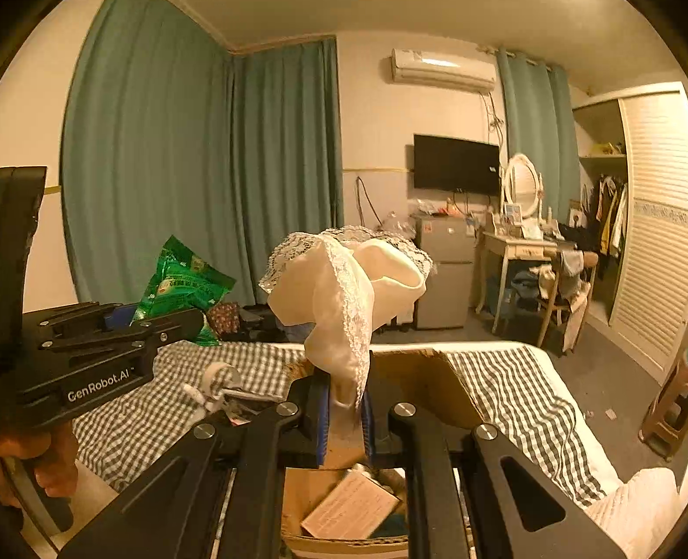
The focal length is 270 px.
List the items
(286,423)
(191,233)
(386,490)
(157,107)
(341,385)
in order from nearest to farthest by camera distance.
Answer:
(286,423)
(341,385)
(386,490)
(157,107)
(191,233)

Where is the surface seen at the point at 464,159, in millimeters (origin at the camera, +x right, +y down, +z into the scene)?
(917, -924, 1773)

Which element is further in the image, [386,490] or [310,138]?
[310,138]

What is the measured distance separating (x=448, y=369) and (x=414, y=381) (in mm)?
71

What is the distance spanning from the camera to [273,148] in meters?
1.960

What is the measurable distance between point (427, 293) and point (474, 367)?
128.3 cm

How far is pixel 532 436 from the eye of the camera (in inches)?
12.45

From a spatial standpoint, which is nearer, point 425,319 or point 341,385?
point 341,385

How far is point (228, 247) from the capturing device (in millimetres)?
2024

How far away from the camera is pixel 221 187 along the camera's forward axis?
1.867 metres

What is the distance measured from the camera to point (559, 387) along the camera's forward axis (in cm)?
41.2

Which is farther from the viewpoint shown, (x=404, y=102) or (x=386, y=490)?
(x=404, y=102)

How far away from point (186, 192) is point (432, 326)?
190.4 centimetres

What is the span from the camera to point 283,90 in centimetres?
180.1

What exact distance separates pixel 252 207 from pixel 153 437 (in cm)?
200.0

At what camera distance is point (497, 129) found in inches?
67.78

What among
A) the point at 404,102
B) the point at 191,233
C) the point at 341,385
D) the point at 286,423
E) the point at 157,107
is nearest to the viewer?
the point at 286,423

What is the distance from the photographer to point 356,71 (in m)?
1.710

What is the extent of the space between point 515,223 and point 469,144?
0.701 metres

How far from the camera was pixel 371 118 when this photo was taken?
1.824 meters

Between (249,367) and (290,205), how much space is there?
1.748m

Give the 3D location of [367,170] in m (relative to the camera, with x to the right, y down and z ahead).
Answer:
(0.178, -0.834, 1.950)

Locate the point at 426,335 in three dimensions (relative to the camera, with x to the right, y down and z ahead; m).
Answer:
(0.578, 0.391, 1.795)
